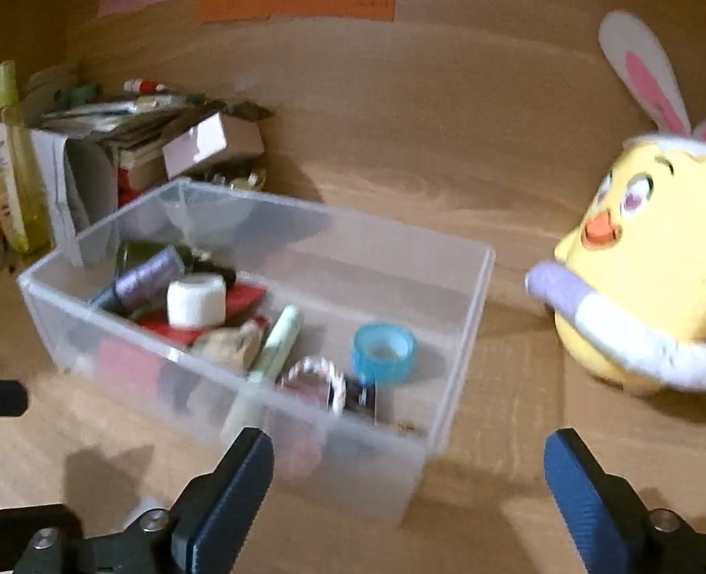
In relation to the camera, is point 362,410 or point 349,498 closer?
point 349,498

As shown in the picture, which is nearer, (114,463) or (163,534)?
(163,534)

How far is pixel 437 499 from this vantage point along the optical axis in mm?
186

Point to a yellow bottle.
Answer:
(23, 182)

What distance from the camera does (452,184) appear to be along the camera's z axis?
0.362 m

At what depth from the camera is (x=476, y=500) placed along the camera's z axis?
184mm

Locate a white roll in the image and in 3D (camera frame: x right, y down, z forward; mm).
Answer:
(197, 300), at (-95, 6, 243)

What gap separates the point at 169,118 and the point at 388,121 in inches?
8.26

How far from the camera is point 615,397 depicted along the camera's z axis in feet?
0.795

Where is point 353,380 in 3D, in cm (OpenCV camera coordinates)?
(0.0, 5.4, 23.8)

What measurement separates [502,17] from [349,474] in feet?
1.108

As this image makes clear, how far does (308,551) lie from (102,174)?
13.97 inches

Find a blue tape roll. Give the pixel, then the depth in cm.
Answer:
(385, 354), 25.8 cm

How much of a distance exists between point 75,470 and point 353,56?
372 mm

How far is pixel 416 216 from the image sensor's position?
388 millimetres

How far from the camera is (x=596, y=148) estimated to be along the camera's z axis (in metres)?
0.294

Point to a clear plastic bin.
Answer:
[455, 366]

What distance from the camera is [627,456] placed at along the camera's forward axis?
200mm

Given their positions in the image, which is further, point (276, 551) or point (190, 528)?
point (276, 551)

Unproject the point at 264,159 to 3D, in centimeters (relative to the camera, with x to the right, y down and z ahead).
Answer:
(-9.2, -13.1, 41.3)

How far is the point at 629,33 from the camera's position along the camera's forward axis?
21.8 cm
